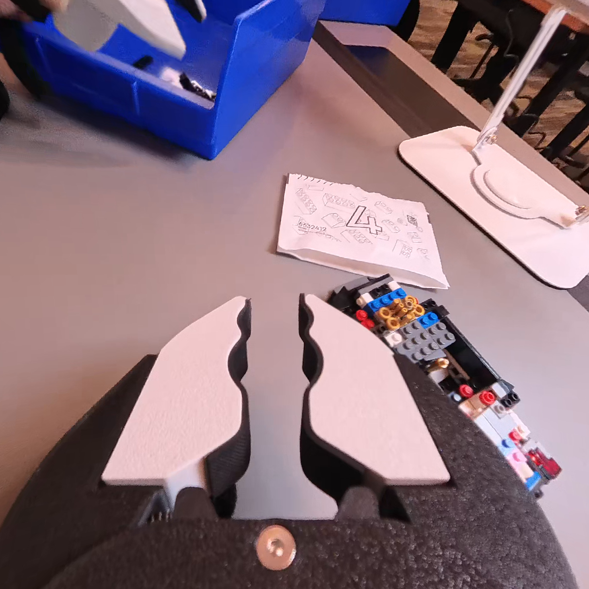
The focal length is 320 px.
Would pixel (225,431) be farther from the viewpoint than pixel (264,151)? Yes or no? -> No
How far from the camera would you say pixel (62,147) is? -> Roughly 250 millimeters
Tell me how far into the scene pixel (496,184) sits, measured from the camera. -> Roughly 374 millimeters
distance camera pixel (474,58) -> Roughly 3009 millimeters
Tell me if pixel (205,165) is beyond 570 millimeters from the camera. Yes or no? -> No
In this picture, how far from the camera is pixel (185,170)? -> Roughly 273 millimeters
